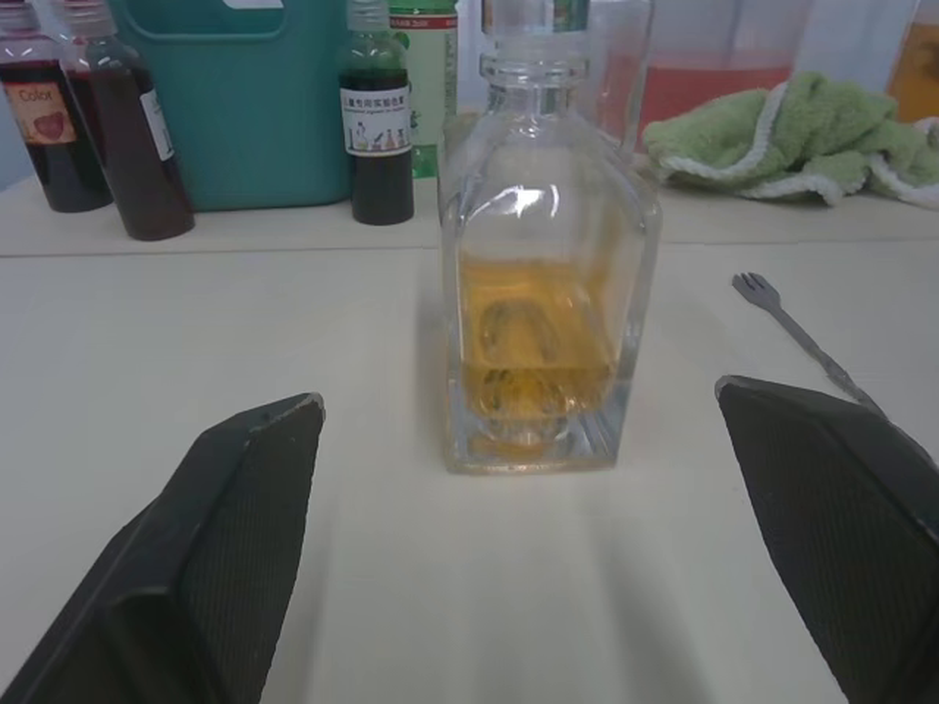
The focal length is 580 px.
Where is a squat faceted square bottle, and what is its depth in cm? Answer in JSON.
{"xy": [549, 220], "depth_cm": 14.5}
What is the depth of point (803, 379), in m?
0.214
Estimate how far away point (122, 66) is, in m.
0.284
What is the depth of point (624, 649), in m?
0.127
